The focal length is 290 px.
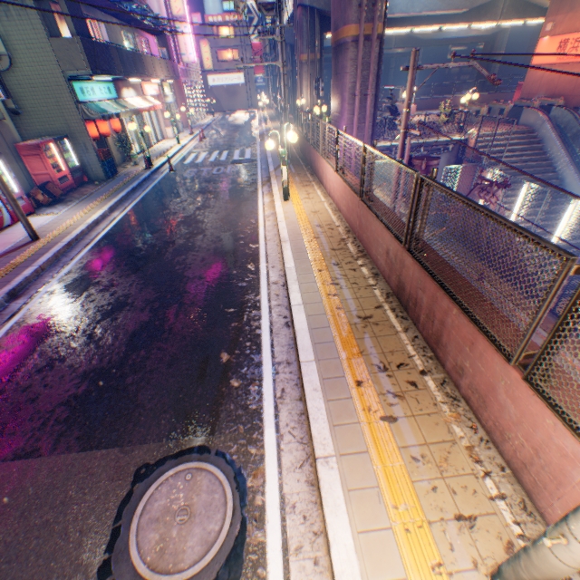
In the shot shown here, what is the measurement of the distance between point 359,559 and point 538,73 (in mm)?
32105

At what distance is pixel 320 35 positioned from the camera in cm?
2298

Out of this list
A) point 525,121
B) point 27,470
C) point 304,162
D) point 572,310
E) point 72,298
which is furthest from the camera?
point 525,121

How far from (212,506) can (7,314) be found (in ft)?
20.4

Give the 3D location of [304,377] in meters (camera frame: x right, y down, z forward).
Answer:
(0.20, 1.25, 4.13)

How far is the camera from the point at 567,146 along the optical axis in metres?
17.7

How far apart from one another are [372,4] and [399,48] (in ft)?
132

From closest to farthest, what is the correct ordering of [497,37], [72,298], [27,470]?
[27,470]
[72,298]
[497,37]

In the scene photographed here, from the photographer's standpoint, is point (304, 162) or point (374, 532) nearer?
point (374, 532)

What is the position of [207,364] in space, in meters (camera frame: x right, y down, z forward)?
(-1.33, 1.21, 4.70)

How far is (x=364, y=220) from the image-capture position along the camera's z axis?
675 centimetres

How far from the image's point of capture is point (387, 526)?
2705mm

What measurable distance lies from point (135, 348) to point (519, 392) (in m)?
5.44

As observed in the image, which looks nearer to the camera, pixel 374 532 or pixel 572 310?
pixel 572 310

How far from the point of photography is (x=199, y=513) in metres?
3.06

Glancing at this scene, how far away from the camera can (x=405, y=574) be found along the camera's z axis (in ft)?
8.02

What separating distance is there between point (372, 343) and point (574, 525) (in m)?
3.02

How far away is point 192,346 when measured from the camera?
505 cm

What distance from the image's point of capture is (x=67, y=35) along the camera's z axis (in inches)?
538

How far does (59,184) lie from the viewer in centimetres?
1240

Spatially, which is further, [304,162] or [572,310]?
[304,162]

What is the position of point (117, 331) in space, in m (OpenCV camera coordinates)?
(-3.28, 0.78, 5.51)

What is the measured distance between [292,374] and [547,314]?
1495cm
